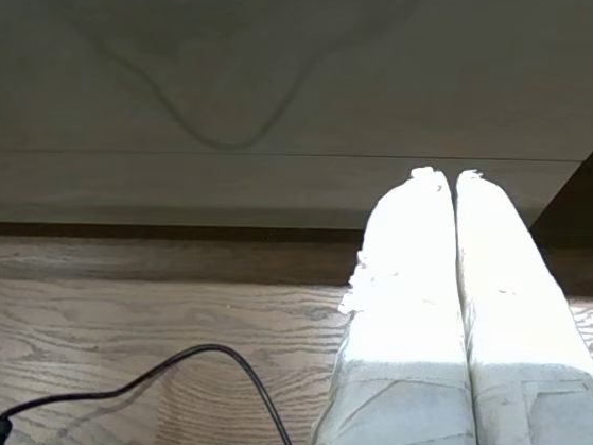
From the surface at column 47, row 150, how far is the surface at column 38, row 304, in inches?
about 15 inches
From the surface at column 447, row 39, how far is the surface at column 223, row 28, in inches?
about 5 inches
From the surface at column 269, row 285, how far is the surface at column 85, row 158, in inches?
about 13 inches
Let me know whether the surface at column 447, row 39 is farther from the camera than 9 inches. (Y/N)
Y
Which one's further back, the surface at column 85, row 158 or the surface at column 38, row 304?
the surface at column 38, row 304
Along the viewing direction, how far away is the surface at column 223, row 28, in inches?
about 15 inches
